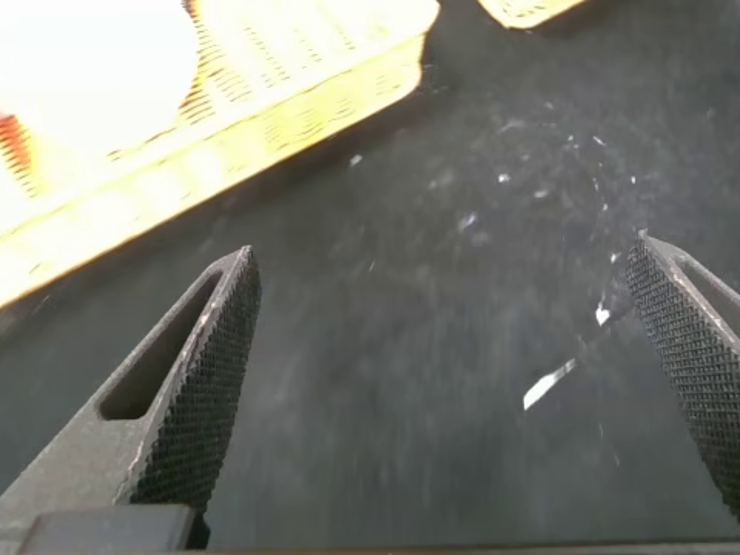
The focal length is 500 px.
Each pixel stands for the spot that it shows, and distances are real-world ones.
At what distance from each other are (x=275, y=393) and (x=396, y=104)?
225mm

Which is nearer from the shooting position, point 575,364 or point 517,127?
point 575,364

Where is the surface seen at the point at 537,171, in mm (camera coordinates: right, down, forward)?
(124, -78, 360)

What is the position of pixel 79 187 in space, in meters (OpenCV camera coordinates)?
(-0.151, -0.047, 0.269)

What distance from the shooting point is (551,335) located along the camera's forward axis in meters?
0.32

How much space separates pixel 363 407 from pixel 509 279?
5.06 inches

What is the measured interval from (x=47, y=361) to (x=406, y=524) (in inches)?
9.02

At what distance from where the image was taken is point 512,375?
12.23 inches

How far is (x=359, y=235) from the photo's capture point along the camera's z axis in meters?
0.34

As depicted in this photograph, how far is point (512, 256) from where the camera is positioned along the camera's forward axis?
33.7 centimetres

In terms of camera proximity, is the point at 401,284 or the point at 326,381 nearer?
the point at 326,381

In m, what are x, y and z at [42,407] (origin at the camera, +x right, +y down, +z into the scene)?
(-0.185, 0.074, 0.294)

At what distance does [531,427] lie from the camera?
11.82 inches

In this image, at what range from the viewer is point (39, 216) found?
0.876ft

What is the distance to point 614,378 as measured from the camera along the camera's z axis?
0.31m

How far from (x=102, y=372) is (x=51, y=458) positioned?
0.844ft

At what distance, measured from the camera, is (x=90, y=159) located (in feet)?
1.12

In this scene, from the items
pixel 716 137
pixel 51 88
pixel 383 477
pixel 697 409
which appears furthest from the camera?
pixel 716 137

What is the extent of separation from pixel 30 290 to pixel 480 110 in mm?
327

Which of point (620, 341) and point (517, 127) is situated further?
point (517, 127)

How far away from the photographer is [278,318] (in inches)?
12.48

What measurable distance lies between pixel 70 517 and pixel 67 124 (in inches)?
13.77

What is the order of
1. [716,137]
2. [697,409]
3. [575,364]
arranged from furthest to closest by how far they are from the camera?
[716,137], [575,364], [697,409]
